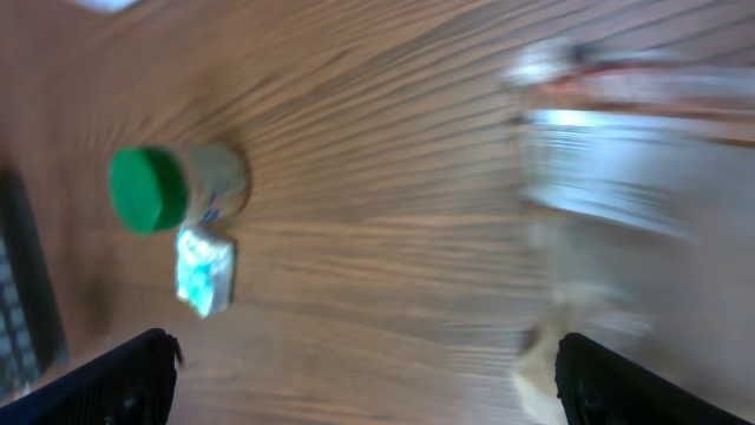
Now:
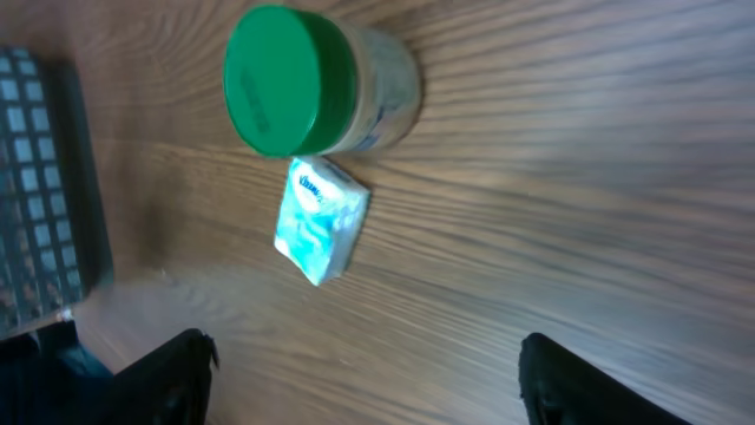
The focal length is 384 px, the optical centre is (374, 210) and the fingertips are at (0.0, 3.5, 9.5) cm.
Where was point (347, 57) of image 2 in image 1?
[177, 170]
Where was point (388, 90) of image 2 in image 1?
[215, 182]
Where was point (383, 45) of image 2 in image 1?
[210, 155]
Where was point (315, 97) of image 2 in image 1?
[157, 198]
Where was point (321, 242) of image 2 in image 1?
[203, 284]
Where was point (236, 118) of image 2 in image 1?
[121, 213]
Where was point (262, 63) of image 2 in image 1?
[129, 180]
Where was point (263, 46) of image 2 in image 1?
[127, 171]
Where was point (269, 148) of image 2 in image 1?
[143, 230]
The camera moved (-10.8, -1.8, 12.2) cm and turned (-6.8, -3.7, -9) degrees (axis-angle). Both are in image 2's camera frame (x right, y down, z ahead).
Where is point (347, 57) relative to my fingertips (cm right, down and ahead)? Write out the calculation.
In image 1: (177, 170)
Lens distortion: small
Without the rotation = (177, 170) rotated by (6.8, 3.7, 9) degrees = (215, 97)
Parallax in x = 215 - 347 = -132 px
Pixels from centre = 215 - 374 = -159 px
Depth = (focal length × move right - pixels from centre × move ahead) / parallax = (384 × (-10.8) - (-159) × 12.2) / (-132) = (-4147.2 - (-1939.8)) / (-132) = -2207.4 / (-132) = 16.7 cm
Right of the camera = (x - centre x) × depth / focal length = (347 - 374) × 16.7 / 384 = -1.2 cm
Down from the camera = (y - centre y) × depth / focal length = (57 - 210) × 16.7 / 384 = -6.7 cm
From the fingertips = (right, down, depth) - fingertips = (-1.2, -6.7, 16.7) - (0.0, 3.5, 9.5) = (-1.2, -10.2, 7.2) cm
Between the fingers? no
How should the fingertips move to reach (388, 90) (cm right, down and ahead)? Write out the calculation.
In image 1: (215, 182)
Lens distortion: small
Without the rotation = (215, 182) rotated by (6.8, 3.7, 9) degrees = (250, 114)
Parallax in x = 250 - 388 = -138 px
Pixels from centre = 250 - 374 = -124 px
Depth = (focal length × move right - pixels from centre × move ahead) / parallax = (384 × (-10.8) - (-124) × 12.2) / (-138) = (-4147.2 - (-1512.8)) / (-138) = -2634.4 / (-138) = 19.1 cm
Right of the camera = (x - centre x) × depth / focal length = (388 - 374) × 19.1 / 384 = 0.7 cm
Down from the camera = (y - centre y) × depth / focal length = (90 - 210) × 19.1 / 384 = -6.0 cm
From the fingertips = (right, down, depth) - fingertips = (0.7, -6.0, 19.1) - (0.0, 3.5, 9.5) = (0.7, -9.5, 9.6) cm
Between the fingers? no
